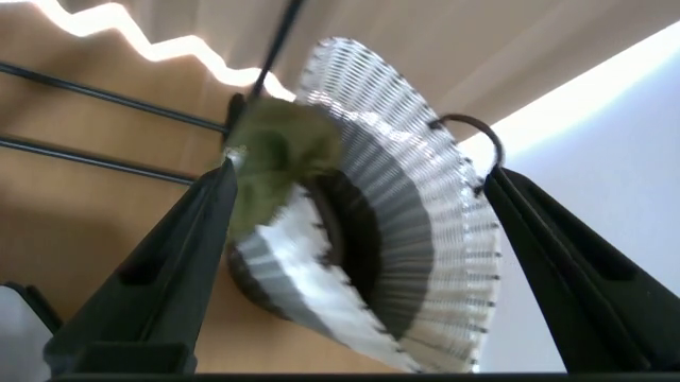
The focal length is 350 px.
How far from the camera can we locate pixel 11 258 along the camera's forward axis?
0.570m

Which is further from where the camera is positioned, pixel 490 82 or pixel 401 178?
pixel 490 82

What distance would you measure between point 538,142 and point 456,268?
1.658ft

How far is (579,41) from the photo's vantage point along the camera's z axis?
2.481ft

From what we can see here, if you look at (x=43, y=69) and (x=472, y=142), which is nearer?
(x=43, y=69)

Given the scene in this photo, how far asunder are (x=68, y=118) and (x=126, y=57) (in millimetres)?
177

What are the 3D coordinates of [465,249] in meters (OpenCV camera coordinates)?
(0.208, 0.095, 0.570)

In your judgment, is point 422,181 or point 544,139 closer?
point 422,181

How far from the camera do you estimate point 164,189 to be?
717 millimetres

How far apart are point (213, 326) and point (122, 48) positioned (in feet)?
2.033

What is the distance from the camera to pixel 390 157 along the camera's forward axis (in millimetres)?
654

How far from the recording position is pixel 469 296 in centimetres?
53.7

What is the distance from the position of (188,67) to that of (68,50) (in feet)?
0.737

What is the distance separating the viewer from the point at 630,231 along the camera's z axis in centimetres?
69.4

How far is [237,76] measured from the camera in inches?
32.87

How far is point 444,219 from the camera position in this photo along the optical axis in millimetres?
609

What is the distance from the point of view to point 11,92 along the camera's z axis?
61.6 cm

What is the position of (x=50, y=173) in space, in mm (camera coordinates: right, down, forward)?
(-537, -36, 622)

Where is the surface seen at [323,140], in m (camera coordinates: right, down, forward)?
(-0.019, -0.058, 0.379)

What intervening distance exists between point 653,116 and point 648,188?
0.147 metres

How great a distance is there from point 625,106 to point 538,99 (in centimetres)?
20.1
